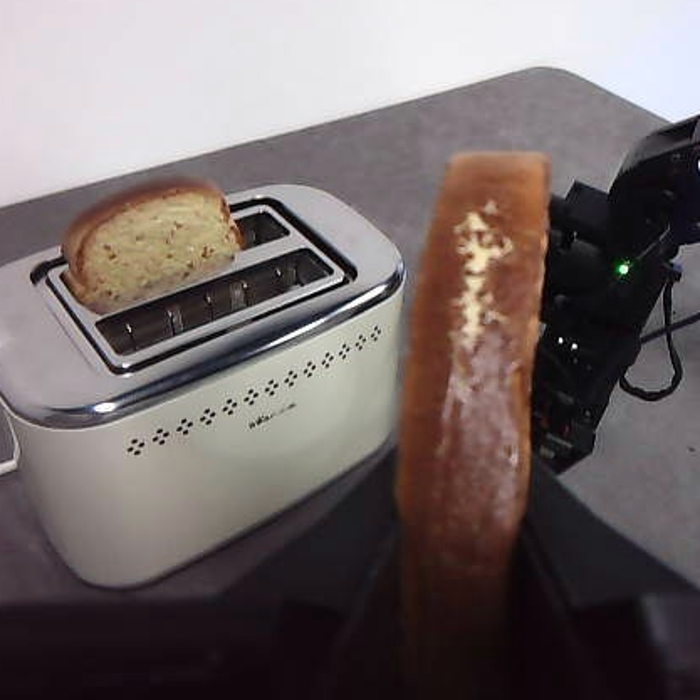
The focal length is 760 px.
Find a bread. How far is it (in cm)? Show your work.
Location: (163, 234)
Opposite edges: (68, 270), (227, 211)
Size in pixels = √((227 − 68)² + (270 − 211)²) = 170 px
True size ≈ 9.9 cm
Depth = focal length × true size ÷ size in pixels = 760 × 9.9 ÷ 170 = 44.3 cm
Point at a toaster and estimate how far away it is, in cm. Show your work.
Location: (173, 418)
Opposite edges: (20, 446), (402, 289)
Size in pixels = √((402 − 20)² + (446 − 289)²) = 413 px
True size ≈ 23.1 cm
Depth = focal length × true size ÷ size in pixels = 760 × 23.1 ÷ 413 = 42.5 cm
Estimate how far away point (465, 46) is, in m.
1.134
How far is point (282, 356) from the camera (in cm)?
44.8
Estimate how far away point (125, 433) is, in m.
0.406
